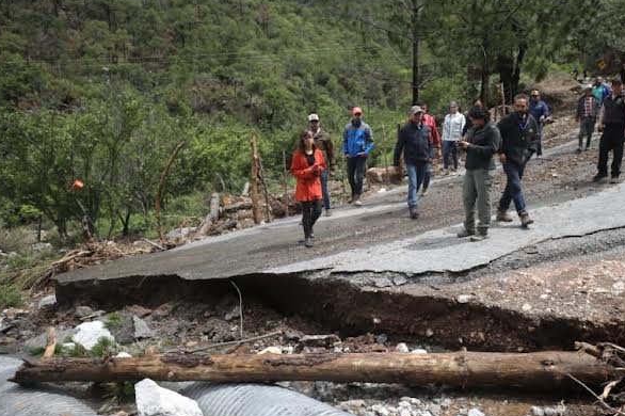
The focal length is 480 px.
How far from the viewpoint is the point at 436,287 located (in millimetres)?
4027

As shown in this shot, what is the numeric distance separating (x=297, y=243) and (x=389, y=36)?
319 inches

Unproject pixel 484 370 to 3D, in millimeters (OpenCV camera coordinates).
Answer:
(1148, 1081, 3033)

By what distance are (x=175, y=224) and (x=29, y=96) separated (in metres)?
31.7

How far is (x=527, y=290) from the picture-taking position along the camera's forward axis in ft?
11.8

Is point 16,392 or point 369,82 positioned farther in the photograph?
point 369,82

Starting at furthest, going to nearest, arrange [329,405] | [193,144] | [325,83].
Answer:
[325,83]
[193,144]
[329,405]

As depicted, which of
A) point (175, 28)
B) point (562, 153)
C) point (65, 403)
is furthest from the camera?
point (175, 28)

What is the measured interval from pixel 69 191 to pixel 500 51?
34.4 ft

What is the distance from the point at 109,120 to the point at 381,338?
8861 millimetres

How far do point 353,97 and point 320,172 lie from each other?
4506 centimetres

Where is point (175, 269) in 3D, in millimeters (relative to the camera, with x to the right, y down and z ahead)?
(-1669, 775, 6519)

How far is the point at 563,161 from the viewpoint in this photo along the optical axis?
8727 mm

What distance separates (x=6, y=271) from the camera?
9.33m

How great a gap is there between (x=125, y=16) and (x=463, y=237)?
6636cm

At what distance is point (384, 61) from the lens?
59.4 feet

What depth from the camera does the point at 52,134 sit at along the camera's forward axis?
10.6 meters

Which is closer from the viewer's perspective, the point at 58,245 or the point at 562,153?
the point at 562,153

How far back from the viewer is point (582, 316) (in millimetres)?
3183

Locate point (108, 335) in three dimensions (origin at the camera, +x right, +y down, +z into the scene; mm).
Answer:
(-1947, 1254, 5192)

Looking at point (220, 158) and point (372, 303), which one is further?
point (220, 158)

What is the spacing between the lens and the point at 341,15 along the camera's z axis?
504 inches

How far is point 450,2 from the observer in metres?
11.1
